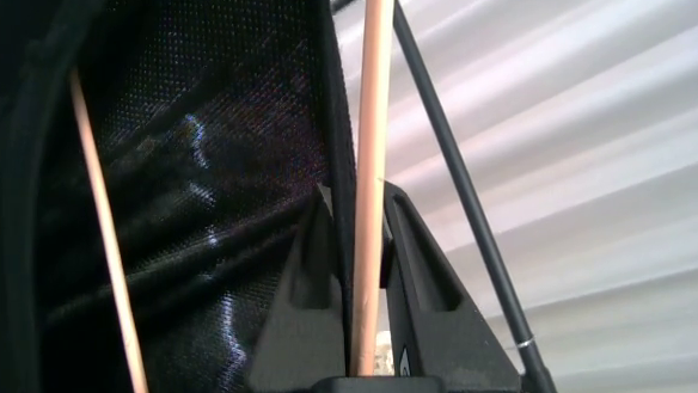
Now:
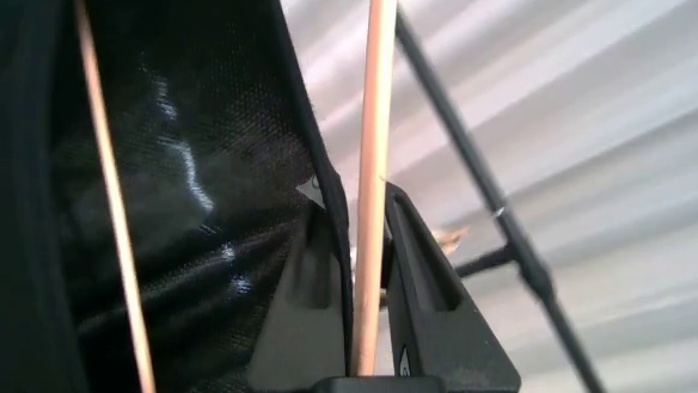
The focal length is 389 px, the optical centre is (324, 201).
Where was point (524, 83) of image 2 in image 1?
[551, 200]
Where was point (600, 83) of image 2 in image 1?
[627, 215]
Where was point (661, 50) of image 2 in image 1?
[689, 196]
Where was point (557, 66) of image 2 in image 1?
[585, 191]
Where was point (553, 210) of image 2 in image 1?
[568, 333]
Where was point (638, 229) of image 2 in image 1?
[658, 372]
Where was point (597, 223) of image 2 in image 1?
[613, 356]
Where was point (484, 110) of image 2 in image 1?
[508, 219]
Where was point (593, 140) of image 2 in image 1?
[615, 270]
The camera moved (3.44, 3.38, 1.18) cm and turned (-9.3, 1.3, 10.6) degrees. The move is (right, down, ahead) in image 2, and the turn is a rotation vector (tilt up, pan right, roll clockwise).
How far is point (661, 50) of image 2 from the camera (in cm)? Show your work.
Same point in image 1: (689, 196)
Lens distortion: too large to triangulate
Depth by eye ≈ 84.3 cm
